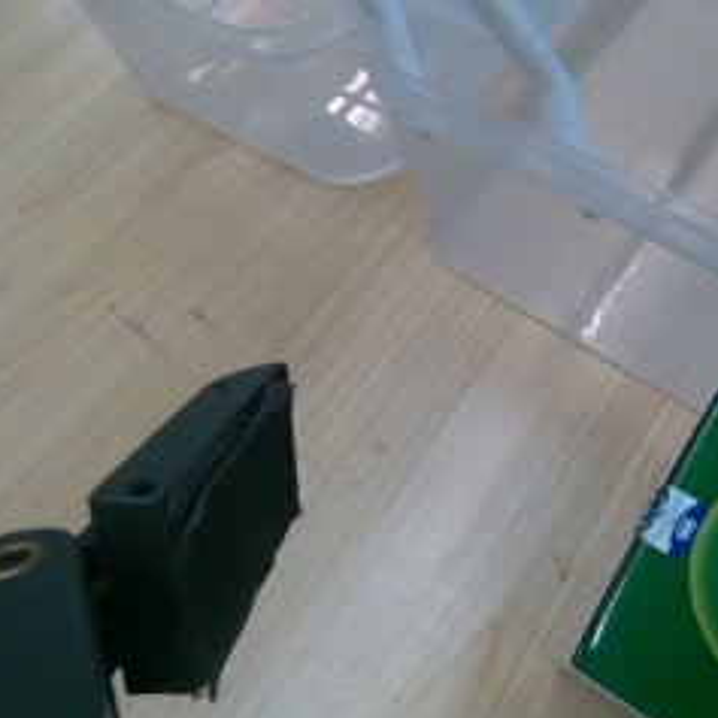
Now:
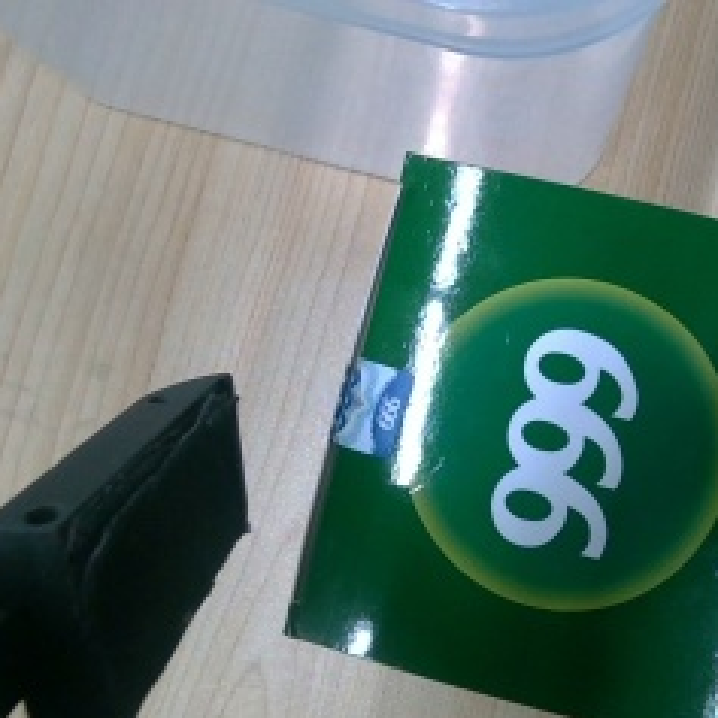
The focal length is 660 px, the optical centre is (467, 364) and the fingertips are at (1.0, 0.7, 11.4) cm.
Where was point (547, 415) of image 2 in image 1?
out of view
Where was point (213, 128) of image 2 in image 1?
[519, 305]
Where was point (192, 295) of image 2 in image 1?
[468, 414]
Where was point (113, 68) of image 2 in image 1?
[463, 243]
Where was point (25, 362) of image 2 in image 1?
[326, 423]
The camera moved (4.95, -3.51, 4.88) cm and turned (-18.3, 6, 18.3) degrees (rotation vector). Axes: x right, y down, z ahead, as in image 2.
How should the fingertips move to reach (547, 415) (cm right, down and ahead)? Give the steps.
Match in image 1: out of view, so can't triangulate
Depth ~ 11.0 cm
Right of the camera = (x - centre x) * depth / focal length = (547 - 467) * 11.0 / 660 = 1.3 cm
Down from the camera = (y - centre y) * depth / focal length = (415 - 364) * 11.0 / 660 = 0.8 cm
From the fingertips = (right, down, depth) - fingertips = (1.3, 0.8, 11.0) - (1.0, 0.7, 11.4) = (0.3, 0.1, -0.4) cm
Between the fingers? yes
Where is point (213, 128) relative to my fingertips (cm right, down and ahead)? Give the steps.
Match in image 1: (519, 305)
Lens distortion: small
Without the rotation = (519, 305) rotated by (18.3, -6, -18.3) degrees = (393, 79)
Disparity in x = 393 - 213 = 180 px
Pixels from centre = 393 - 467 = -74 px
Depth = (focal length * move right - pixels from centre * move ahead) / disparity = (660 * 4.95 - (-74) * 4.88) / 180 = (3267 - (-361.12)) / 180 = 3628.12 / 180 = 20.2 cm
Right of the camera = (x - centre x) * depth / focal length = (213 - 467) * 20.2 / 660 = -7.8 cm
Down from the camera = (y - centre y) * depth / focal length = (128 - 364) * 20.2 / 660 = -7.2 cm
From the fingertips = (right, down, depth) - fingertips = (-7.8, -7.2, 20.2) - (1.0, 0.7, 11.4) = (-8.8, -7.9, 8.8) cm
Between the fingers? no
